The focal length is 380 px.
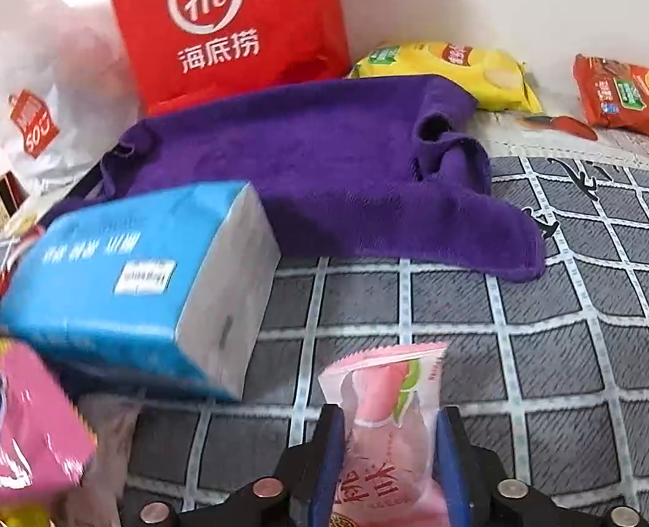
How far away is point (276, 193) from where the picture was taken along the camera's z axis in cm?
18.6

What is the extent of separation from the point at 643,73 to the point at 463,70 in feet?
0.749

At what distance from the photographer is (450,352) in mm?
146

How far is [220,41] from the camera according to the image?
32.5 centimetres

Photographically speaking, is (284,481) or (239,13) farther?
(239,13)

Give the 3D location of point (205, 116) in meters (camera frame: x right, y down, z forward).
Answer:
(-0.131, -0.160, 0.371)

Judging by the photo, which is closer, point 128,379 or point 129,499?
point 129,499

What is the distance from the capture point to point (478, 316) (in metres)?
0.156

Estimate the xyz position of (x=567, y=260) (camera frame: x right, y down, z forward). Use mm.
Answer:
(122, -5, 164)

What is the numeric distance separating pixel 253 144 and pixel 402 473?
300 millimetres

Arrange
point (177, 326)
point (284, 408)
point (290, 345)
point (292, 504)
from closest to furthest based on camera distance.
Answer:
point (292, 504)
point (177, 326)
point (284, 408)
point (290, 345)

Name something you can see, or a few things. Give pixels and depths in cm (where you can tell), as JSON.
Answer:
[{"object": "small pink peach-print snack packet", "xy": [383, 442], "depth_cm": 9.4}, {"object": "grey checked cloth", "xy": [597, 394], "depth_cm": 11.3}, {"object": "yellow chip bag", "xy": [445, 68], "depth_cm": 31.8}, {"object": "orange-red chip bag", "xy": [646, 99], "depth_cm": 26.0}, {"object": "red paper bag", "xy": [223, 2]}, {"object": "purple towel", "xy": [322, 173], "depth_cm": 25.7}]

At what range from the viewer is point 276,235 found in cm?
19.8

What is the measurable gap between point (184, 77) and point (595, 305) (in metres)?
0.422

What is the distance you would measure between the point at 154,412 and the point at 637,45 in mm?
583

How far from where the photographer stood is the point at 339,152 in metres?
0.278

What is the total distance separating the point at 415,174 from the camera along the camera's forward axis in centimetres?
22.2

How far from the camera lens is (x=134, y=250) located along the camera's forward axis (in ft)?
0.472
